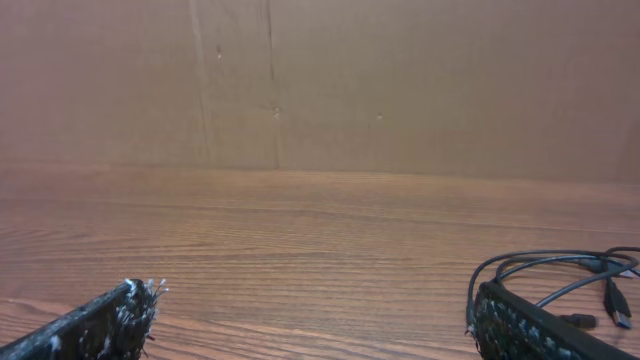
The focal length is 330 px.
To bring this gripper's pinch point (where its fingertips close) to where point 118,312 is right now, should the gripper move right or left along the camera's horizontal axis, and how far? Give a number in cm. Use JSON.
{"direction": "left", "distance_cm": 4.8}

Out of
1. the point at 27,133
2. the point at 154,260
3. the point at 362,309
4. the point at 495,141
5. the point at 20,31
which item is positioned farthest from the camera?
the point at 27,133

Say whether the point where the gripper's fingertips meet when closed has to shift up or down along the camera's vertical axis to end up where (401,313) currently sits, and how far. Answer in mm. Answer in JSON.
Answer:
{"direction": "down", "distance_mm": 100}

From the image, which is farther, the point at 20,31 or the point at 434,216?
the point at 20,31

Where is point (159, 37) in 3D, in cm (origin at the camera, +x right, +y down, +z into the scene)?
(-29.0, -25.9, 59.1)

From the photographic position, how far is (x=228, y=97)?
0.620 meters

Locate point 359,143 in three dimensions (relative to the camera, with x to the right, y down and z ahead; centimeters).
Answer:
(8.1, -6.7, 61.7)

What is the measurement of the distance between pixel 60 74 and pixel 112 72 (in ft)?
0.394

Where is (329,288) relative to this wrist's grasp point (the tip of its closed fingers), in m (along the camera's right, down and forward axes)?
(0.014, 0.086, 0.261)

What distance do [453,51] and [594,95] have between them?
240mm

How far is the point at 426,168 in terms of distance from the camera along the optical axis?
0.618 metres

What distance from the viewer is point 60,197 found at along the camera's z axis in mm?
574

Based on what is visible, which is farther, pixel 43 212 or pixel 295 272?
pixel 43 212

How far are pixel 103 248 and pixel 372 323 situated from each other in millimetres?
365

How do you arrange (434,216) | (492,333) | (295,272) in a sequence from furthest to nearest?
(434,216)
(295,272)
(492,333)

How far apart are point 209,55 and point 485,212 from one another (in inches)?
21.28

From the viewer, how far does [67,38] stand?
0.619 meters

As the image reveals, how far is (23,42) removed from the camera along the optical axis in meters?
0.635

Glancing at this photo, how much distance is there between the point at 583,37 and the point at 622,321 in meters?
0.418

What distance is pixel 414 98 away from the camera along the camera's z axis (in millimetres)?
569

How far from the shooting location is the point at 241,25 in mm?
562

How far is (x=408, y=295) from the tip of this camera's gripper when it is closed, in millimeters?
280

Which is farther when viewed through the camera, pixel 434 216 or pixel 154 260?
pixel 434 216

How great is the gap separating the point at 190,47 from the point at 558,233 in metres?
0.660

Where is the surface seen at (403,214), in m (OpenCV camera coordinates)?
(0.131, 0.055, 0.493)

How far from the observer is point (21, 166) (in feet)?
2.364

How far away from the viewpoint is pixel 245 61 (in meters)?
0.587
